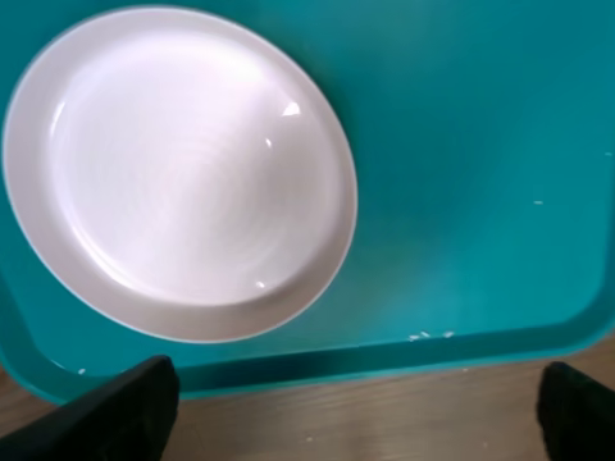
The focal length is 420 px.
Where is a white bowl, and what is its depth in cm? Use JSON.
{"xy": [177, 160], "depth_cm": 23.5}
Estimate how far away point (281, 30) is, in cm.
21.6
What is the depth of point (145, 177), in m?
0.238
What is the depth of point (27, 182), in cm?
23.1
